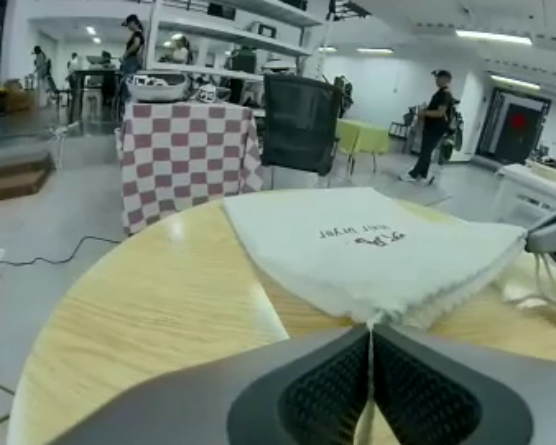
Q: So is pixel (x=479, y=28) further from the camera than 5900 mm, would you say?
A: No
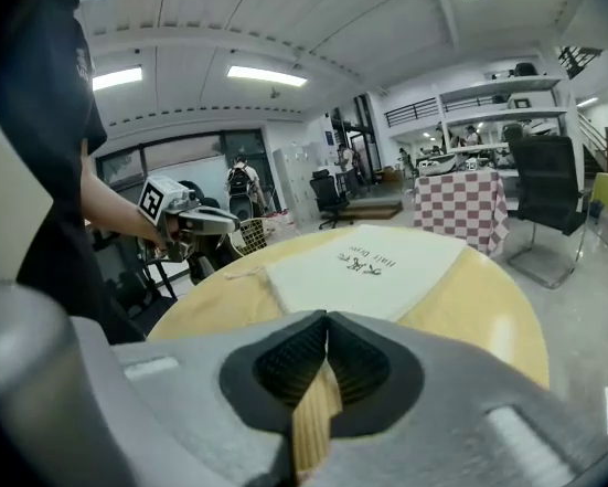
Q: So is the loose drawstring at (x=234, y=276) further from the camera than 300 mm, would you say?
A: Yes
